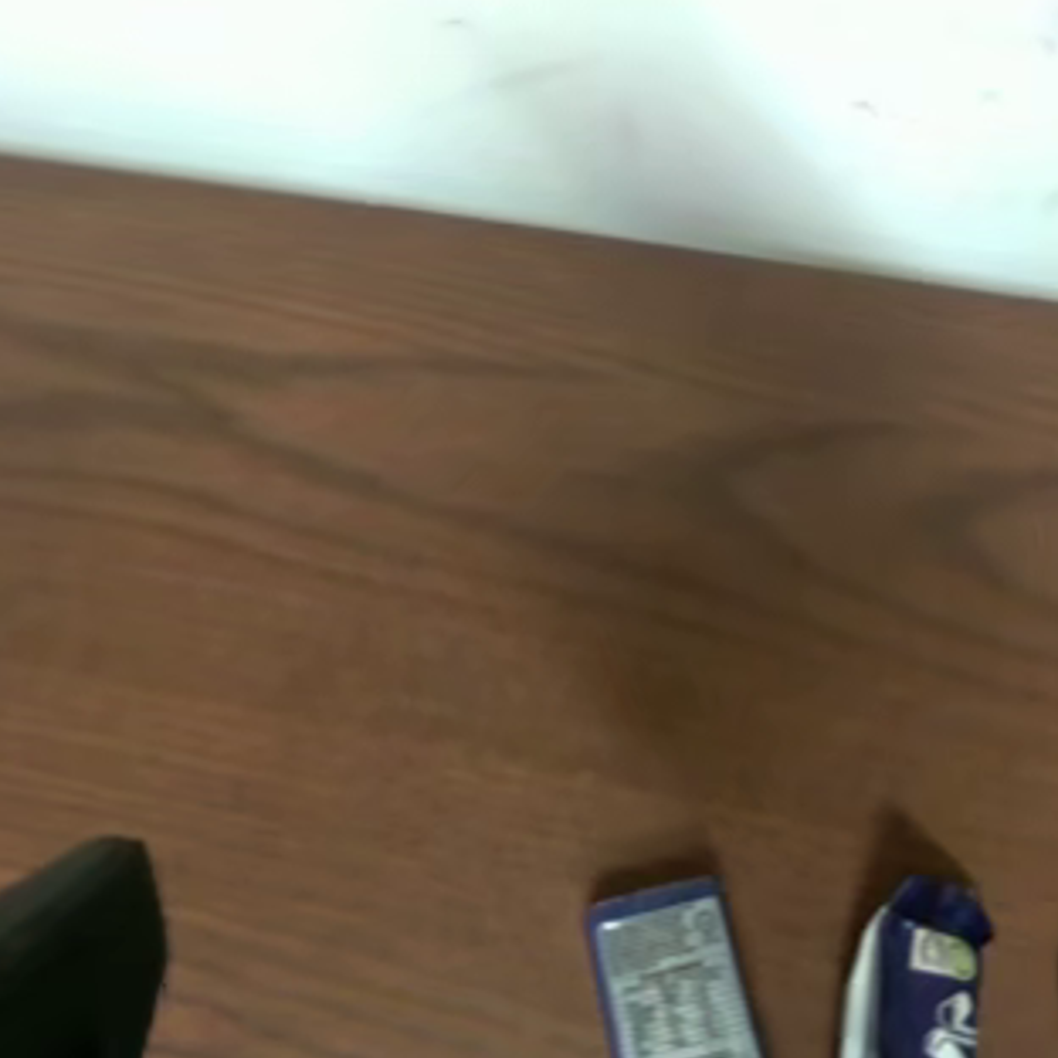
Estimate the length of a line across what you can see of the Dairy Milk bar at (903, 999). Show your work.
Physical size ≈ 3.5 cm
Edges: (847, 993), (978, 1007)
Size in the image = √((978 − 847)² + (1007 − 993)²) = 132 px
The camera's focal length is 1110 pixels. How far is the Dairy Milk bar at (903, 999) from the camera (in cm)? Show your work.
Depth = focal length × physical size ÷ size in the image = 1110 × 3.5 ÷ 132 = 29.4 cm
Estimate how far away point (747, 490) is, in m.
0.386
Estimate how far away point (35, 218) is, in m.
0.448
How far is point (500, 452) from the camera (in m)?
0.395
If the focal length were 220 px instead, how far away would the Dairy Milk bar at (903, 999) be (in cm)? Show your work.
Depth = focal length × physical size ÷ size in the image = 220 × 3.5 ÷ 132 = 5.8 cm
